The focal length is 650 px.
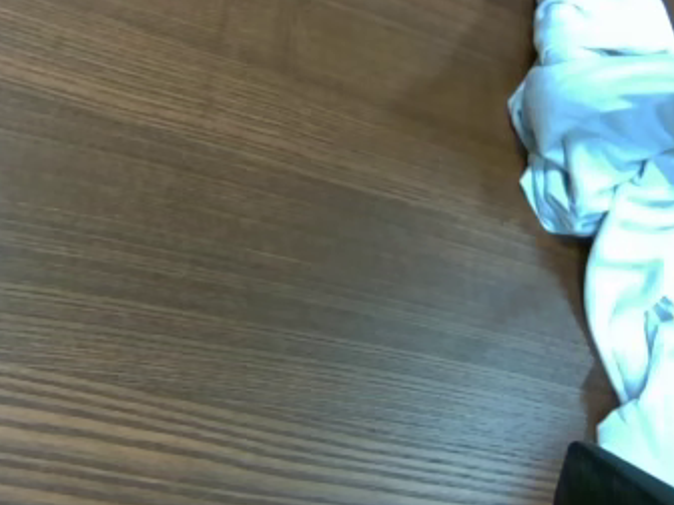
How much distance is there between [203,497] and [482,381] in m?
0.16

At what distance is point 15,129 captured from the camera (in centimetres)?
26.6

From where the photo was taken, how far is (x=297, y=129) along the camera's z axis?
33.6cm

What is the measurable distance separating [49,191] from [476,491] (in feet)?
0.83

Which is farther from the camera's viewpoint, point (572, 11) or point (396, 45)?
point (572, 11)

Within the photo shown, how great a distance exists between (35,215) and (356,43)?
0.20 meters

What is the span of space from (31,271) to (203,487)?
0.384 feet

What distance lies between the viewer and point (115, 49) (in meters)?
0.30

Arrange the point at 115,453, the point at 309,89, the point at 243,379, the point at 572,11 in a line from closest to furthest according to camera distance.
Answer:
the point at 115,453 → the point at 243,379 → the point at 309,89 → the point at 572,11

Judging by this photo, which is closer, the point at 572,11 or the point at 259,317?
the point at 259,317

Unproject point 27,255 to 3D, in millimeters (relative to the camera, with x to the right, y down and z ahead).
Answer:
(-129, 1, 258)

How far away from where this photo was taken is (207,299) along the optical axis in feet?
0.96

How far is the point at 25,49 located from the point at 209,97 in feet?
0.29

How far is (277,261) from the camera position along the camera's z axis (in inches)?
12.35

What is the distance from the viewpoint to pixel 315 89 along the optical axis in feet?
1.14

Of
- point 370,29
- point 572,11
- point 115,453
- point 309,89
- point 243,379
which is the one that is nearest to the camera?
point 115,453

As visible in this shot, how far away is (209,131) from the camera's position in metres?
0.31

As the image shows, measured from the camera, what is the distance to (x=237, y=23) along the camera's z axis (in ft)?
1.09

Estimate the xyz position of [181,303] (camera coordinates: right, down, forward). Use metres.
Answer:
(-0.070, 0.023, 0.286)

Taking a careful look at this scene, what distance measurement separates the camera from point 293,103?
1.112 ft

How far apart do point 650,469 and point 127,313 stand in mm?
304

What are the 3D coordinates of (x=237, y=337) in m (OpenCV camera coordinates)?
(-0.046, 0.039, 0.295)

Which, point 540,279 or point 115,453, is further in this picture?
point 540,279
